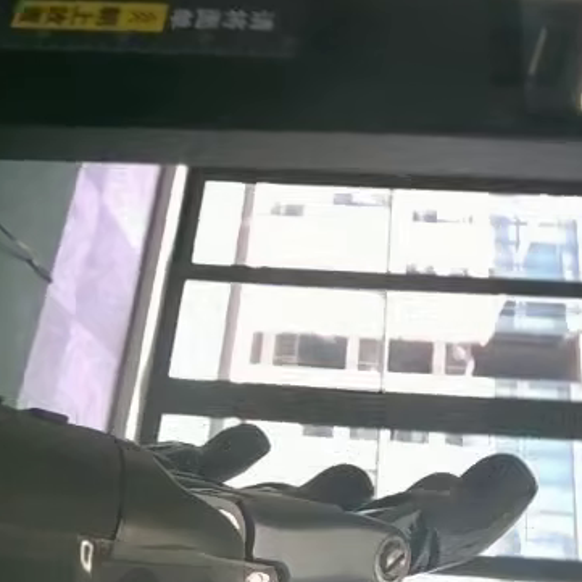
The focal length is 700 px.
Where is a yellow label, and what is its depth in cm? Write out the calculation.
Position in the image: (41, 13)
Edges: (13, 14), (166, 17)
Size in the image = sqrt((166 - 13)**2 + (17 - 14)**2) = 153 px
Physical size ~ 8.7 cm
Distance = focal length * physical size / size in the image = 700 * 8.7 / 153 = 39.8 cm
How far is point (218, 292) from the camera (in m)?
2.677
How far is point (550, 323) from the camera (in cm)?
263.0
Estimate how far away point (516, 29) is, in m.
0.360
